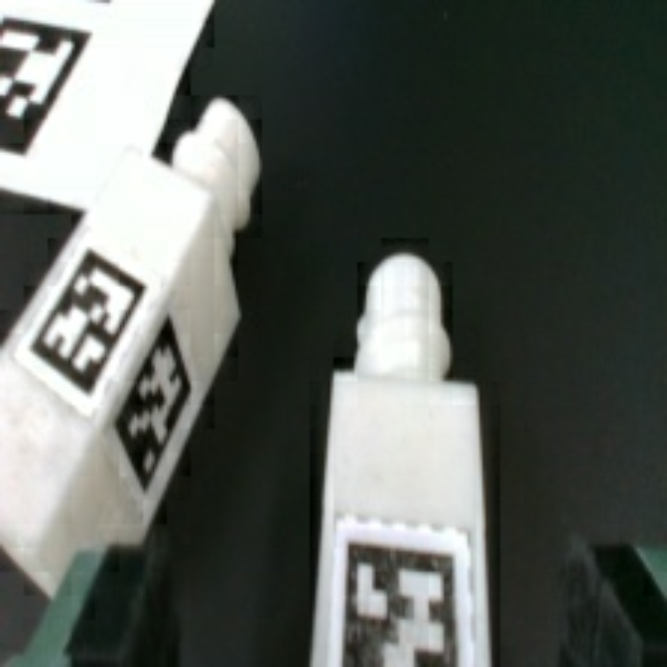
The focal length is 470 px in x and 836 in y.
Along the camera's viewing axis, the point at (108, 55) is 0.202 m out.
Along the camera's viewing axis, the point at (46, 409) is 0.103 m out.
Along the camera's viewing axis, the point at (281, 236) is 0.160 m out.
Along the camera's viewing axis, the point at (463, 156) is 0.170 m out.
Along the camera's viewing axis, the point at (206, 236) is 0.124 m out.
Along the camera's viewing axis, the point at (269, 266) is 0.155 m out.
